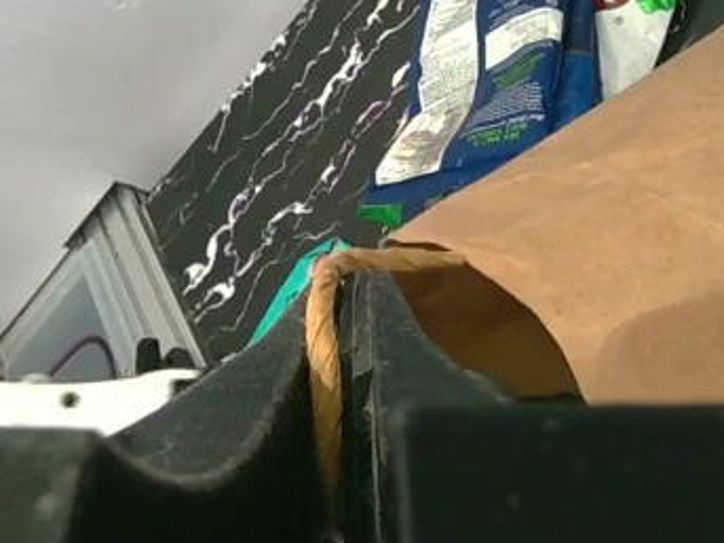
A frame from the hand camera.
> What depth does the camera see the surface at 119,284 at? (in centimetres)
It's roughly 82.1 centimetres from the lens.
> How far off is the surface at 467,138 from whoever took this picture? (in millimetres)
Around 466 millimetres.
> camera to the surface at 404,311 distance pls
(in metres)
That's 0.122 metres.
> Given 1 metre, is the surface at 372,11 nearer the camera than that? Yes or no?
Yes
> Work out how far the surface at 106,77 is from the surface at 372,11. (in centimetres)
I get 25.3 centimetres.
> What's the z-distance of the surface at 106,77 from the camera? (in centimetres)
Roughly 75.0 centimetres.
